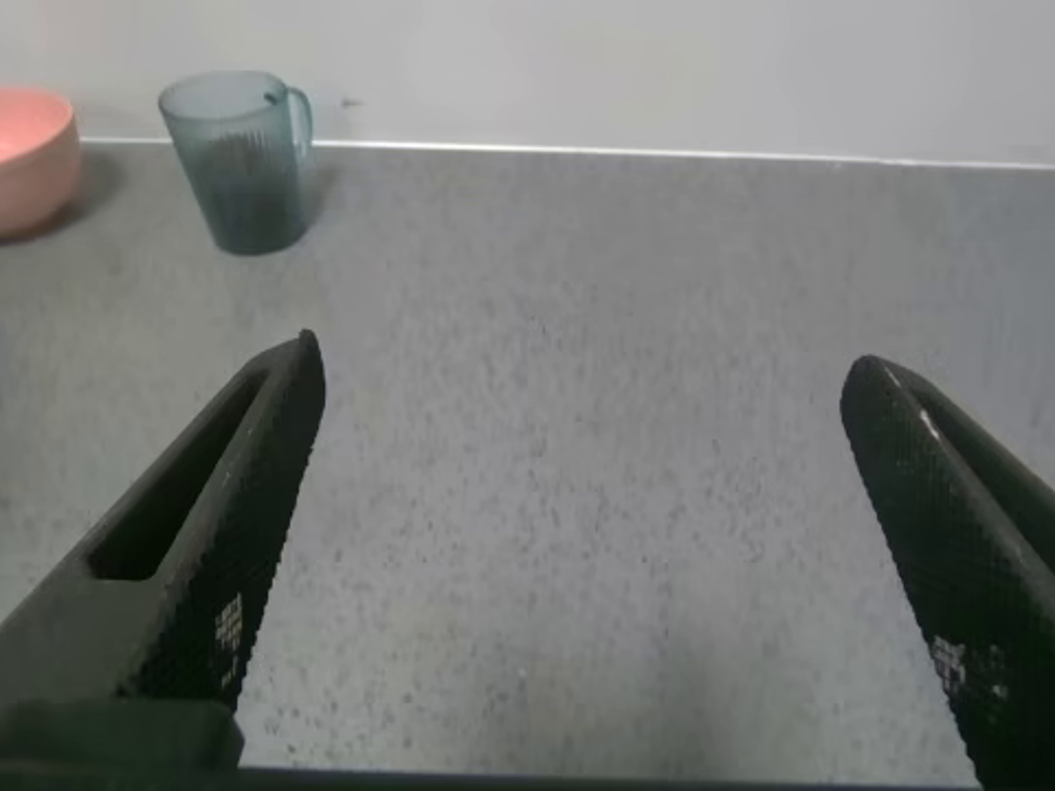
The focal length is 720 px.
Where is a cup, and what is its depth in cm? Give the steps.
Pixel: (267, 124)
Edges: (221, 74), (290, 245)
Size in pixels = sqrt((290 - 221)^2 + (245 - 74)^2) = 184 px
Actual size: about 12.9 cm
Depth = focal length * actual size / size in pixels = 720 * 12.9 / 184 = 50.5 cm
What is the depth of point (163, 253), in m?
0.539
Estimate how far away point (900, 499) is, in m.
0.105
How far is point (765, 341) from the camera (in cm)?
48.1
